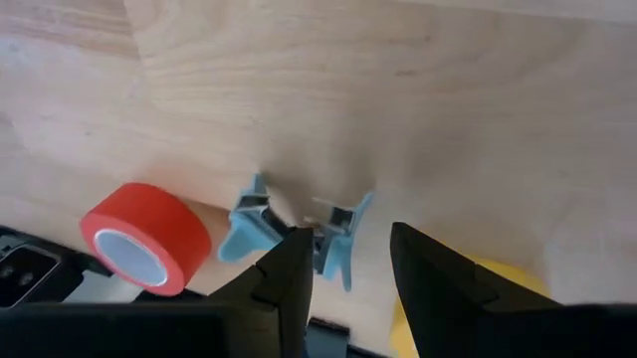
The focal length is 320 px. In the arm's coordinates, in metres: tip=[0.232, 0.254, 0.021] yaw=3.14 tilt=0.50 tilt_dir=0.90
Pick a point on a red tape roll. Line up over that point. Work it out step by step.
Red tape roll: pixel (147, 237)
Spot straight below the gripper: (366, 189)
Offset right in the image ≈ -0.095 m
Offset up in the image ≈ -0.033 m
Image right, in the arm's axes = (cos(yaw), sin(yaw)) = (cos(3.14), sin(3.14)) = (-1.000, 0.002)
Image up, in the arm's axes = (-sin(yaw), cos(yaw)) = (-0.002, -1.000)
Move = offset right * image right + offset up * image up = -0.095 * (-1.000, 0.002) + (-0.033) * (-0.002, -1.000) = (0.095, 0.033) m
Goal = tip + move = (0.232, 0.254) + (0.095, 0.033) = (0.327, 0.287) m
Distance to move = sqrt(0.095^2 + 0.033^2) = 0.101 m
Already lined up (within 0.02 m)? 0.101 >= 0.02, so no
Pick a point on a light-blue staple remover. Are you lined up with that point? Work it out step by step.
Light-blue staple remover: pixel (257, 230)
Spot straight below the gripper: (366, 189)
Offset right in the image ≈ -0.034 m
Offset up in the image ≈ -0.006 m
Image right, in the arm's axes = (cos(yaw), sin(yaw)) = (cos(3.14), sin(3.14)) = (-1.000, 0.002)
Image up, in the arm's axes = (-sin(yaw), cos(yaw)) = (-0.002, -1.000)
Move = offset right * image right + offset up * image up = -0.034 * (-1.000, 0.002) + (-0.006) * (-0.002, -1.000) = (0.034, 0.006) m
Goal = tip + move = (0.232, 0.254) + (0.034, 0.006) = (0.266, 0.260) m
Distance to move = sqrt(0.034^2 + 0.006^2) = 0.035 m
Lined up (within 0.02 m)? 0.035 >= 0.02, so no
